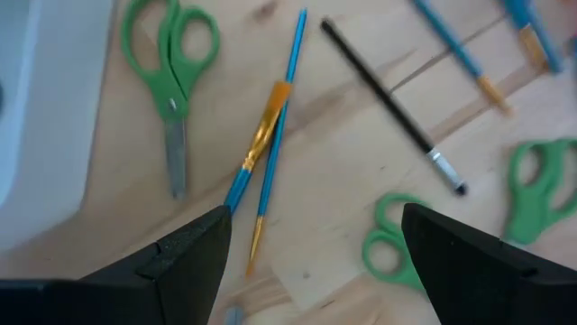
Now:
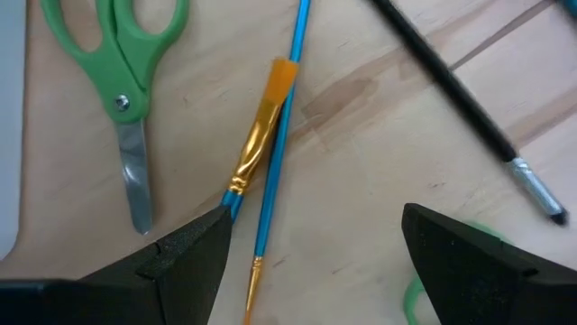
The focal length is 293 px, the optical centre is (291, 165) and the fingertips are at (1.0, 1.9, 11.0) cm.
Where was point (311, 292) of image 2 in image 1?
[298, 245]
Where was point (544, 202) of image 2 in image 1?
[452, 180]
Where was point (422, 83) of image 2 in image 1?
[372, 100]
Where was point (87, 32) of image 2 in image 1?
[147, 58]
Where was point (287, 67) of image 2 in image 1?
[284, 86]
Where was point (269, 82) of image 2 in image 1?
[271, 96]
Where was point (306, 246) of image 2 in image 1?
[295, 210]
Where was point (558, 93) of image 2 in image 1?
[459, 108]
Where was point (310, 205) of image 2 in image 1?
[298, 180]
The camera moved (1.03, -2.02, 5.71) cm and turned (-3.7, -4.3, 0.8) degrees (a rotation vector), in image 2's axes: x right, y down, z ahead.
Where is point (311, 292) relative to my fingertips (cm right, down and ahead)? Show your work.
Match in image 1: (298, 245)
Lens distortion: small
Corrected for the turn = (298, 245) rotated by (3.7, 4.3, -0.8) degrees = (321, 225)
Shift in y = 225 - 292 = -67 px
Pixels from centre = 225 - 165 = 60 px
Depth = (focal length · move down - pixels from centre · move ahead) / shift = (293 · (-2.02) - 60 · 5.71) / (-67) = (-591.86 - 342.6) / (-67) = -934.46 / (-67) = 13.9 cm
Right of the camera = (x - centre x) · depth / focal length = (311 - 291) · 13.9 / 293 = 0.9 cm
Down from the camera = (y - centre y) · depth / focal length = (292 - 165) · 13.9 / 293 = 6.0 cm
Offset = (right, down, depth) - fingertips = (0.9, 6.0, 13.9) - (1.0, 1.9, 11.0) = (-0.1, 4.1, 2.9) cm
Between the fingers? no
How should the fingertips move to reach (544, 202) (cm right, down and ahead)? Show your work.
Match in image 1: (452, 180)
Lens distortion: small
Corrected for the turn = (452, 180) rotated by (3.7, 4.3, -0.8) degrees = (482, 159)
Shift in x = 482 - 544 = -62 px
Pixels from centre = 482 - 291 = 191 px
Depth = (focal length · move right - pixels from centre · move ahead) / shift = (293 · 1.03 - 191 · 5.71) / (-62) = (301.79 - 1090.61) / (-62) = -788.82 / (-62) = 12.7 cm
Right of the camera ≈ 11.2 cm
Down from the camera ≈ 1.6 cm
Offset = (right, down, depth) - fingertips = (11.2, 1.6, 12.7) - (1.0, 1.9, 11.0) = (10.2, -0.3, 1.7) cm
Between the fingers? no
